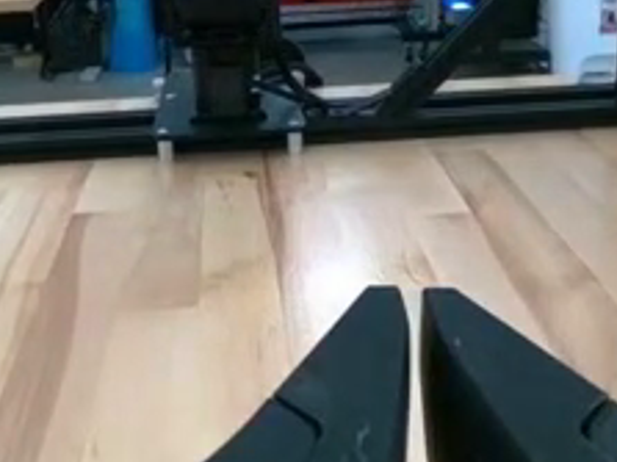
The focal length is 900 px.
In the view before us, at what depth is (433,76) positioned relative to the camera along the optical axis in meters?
0.760

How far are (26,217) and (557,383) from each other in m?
0.607

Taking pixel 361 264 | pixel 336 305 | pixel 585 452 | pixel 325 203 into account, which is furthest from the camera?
pixel 325 203

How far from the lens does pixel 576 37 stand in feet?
12.839

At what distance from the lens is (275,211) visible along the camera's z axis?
63.7cm

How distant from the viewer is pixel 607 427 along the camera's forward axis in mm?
69

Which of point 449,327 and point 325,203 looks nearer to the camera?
point 449,327

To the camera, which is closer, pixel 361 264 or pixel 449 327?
pixel 449 327

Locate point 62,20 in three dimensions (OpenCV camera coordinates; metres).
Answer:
(-0.628, -0.538, 2.277)

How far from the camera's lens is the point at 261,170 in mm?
718

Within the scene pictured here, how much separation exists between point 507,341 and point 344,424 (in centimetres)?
2.3

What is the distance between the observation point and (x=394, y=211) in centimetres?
63.0

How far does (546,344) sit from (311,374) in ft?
1.313

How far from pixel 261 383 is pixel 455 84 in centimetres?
50.0

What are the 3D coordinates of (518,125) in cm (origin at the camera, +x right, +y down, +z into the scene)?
(18.7, -9.4, 78.5)

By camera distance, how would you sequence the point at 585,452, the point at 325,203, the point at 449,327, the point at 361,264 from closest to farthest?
the point at 585,452 → the point at 449,327 → the point at 361,264 → the point at 325,203

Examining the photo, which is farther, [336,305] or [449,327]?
[336,305]

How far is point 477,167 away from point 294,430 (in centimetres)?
65.5

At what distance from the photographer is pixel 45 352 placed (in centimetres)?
47.3

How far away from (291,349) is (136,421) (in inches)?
3.57

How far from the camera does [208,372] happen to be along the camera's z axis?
1.479 feet

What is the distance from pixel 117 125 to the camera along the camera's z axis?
2.616 feet

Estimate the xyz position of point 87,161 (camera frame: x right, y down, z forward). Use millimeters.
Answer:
(-183, -58, 746)
